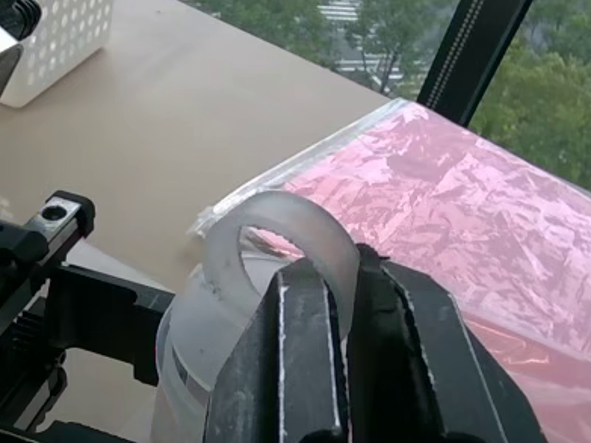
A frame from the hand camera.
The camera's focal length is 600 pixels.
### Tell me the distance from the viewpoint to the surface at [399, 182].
roughly 47.3 centimetres

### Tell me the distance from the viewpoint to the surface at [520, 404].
roughly 6.6 centimetres

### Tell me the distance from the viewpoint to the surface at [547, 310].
roughly 38.1 centimetres

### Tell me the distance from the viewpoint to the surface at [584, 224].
roughly 47.7 centimetres

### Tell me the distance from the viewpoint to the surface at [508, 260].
roughly 41.6 centimetres

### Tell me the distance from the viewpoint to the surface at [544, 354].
roughly 35.2 centimetres

